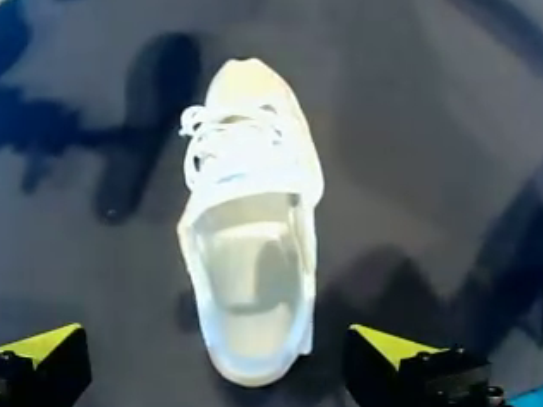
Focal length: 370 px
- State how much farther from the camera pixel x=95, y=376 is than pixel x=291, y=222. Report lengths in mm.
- About 90mm.
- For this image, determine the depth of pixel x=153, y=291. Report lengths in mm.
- It's about 346mm away.
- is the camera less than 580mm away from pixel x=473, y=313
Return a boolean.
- true
